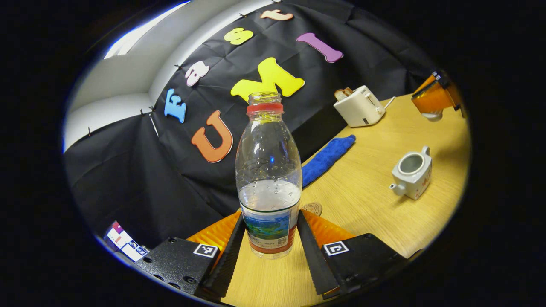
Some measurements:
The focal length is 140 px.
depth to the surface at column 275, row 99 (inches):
4.0
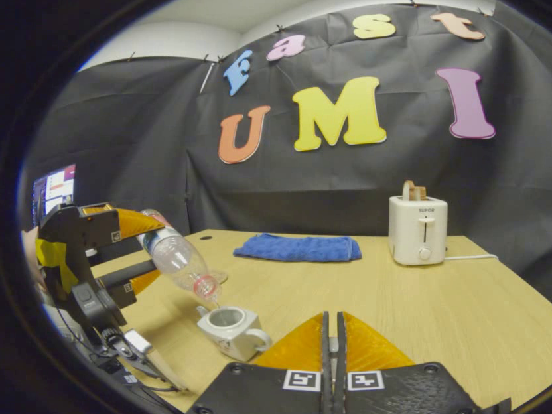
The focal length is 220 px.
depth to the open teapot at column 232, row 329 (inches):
7.3
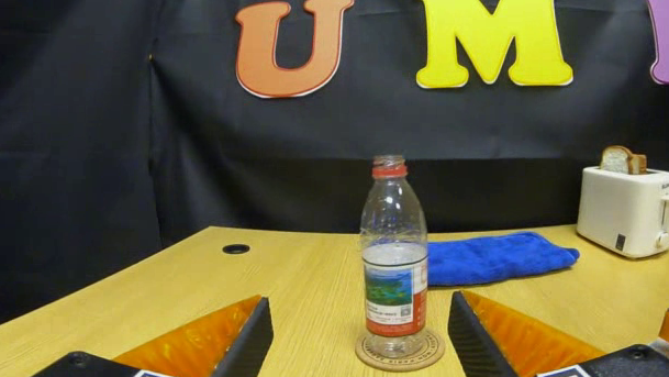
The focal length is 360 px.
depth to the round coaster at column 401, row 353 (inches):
10.9
